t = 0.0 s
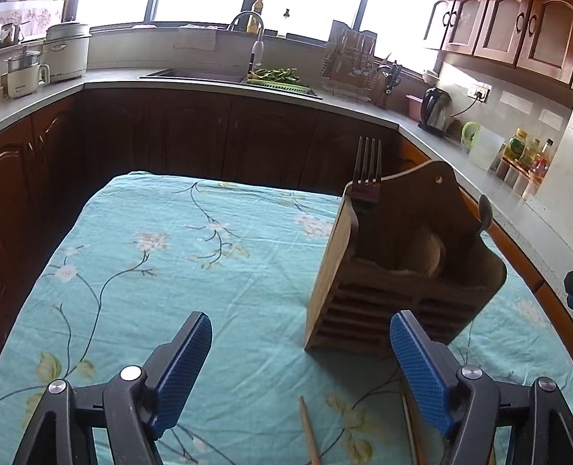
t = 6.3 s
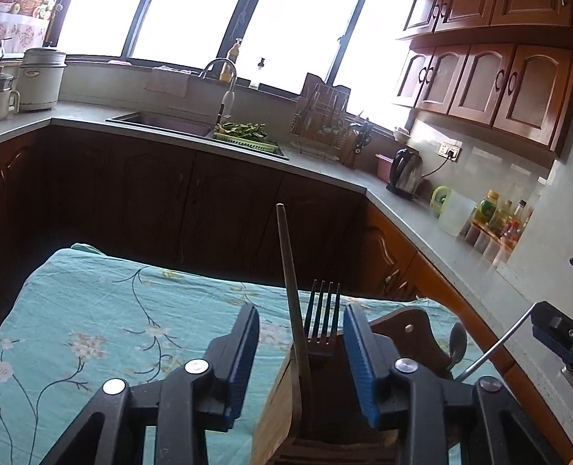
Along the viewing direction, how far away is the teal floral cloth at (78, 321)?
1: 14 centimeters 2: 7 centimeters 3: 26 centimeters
3: 26 centimeters
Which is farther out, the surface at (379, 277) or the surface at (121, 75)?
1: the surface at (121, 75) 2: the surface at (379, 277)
1: the surface at (121, 75)
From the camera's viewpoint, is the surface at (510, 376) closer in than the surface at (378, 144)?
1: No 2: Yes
2: Yes
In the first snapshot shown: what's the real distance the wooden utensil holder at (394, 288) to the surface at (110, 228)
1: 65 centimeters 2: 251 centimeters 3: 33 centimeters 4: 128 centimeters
3: 33 centimeters
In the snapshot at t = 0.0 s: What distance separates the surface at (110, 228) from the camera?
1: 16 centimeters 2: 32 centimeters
2: 32 centimeters
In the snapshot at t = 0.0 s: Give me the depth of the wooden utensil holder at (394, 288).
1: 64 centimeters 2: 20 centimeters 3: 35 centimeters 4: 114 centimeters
2: 20 centimeters
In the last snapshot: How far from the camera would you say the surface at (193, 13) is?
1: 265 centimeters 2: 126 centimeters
2: 126 centimeters
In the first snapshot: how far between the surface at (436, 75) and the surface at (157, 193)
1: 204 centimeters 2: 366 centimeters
1: 204 centimeters
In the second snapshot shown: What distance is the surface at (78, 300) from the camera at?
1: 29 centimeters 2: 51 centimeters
1: 29 centimeters
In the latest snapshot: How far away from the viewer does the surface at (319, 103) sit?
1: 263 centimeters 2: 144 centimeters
2: 144 centimeters
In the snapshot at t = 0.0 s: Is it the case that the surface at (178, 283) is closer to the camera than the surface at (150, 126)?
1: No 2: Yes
2: Yes
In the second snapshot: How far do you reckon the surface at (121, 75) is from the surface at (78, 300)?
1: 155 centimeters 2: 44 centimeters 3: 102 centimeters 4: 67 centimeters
1: 155 centimeters
